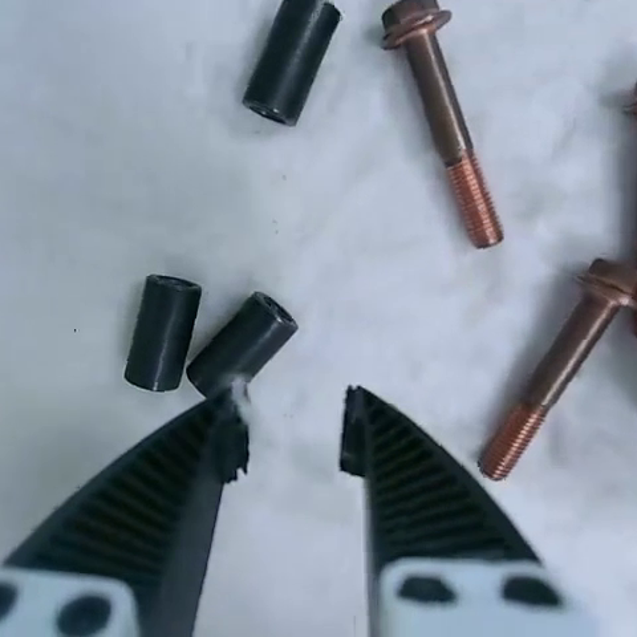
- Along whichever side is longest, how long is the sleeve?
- about 37 mm
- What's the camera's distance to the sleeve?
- about 182 mm
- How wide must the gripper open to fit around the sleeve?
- about 17 mm
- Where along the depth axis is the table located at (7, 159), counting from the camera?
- about 198 mm
